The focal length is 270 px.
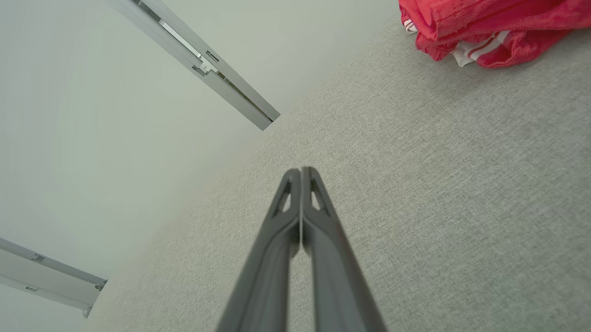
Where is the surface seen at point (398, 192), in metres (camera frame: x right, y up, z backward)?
(0.077, -0.020, -0.207)

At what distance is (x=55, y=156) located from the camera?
30.12 inches

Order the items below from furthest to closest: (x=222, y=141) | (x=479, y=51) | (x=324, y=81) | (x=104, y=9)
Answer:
1. (x=222, y=141)
2. (x=104, y=9)
3. (x=324, y=81)
4. (x=479, y=51)

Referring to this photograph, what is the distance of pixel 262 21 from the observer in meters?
0.635

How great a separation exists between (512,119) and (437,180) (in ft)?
0.203

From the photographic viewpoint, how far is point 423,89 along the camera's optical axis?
0.247 metres

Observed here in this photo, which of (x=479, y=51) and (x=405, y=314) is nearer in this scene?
(x=405, y=314)

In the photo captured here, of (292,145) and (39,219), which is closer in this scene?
(292,145)

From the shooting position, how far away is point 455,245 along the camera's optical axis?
6.44 inches

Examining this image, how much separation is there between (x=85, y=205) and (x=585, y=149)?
1.138m

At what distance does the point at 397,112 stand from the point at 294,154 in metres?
0.128

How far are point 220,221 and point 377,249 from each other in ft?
0.755

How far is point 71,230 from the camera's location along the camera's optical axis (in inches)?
37.02

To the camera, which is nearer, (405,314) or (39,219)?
(405,314)

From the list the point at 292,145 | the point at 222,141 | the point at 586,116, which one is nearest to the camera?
the point at 586,116

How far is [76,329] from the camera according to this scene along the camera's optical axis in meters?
0.989

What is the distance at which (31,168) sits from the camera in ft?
2.547

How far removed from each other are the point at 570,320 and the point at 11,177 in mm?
1182

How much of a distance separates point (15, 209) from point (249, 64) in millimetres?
911

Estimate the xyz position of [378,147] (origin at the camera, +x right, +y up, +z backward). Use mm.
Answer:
(74, 16, -243)

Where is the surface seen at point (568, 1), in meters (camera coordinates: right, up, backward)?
(0.168, 0.101, -0.156)

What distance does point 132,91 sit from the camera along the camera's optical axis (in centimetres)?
69.0

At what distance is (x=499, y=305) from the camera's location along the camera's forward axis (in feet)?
0.452
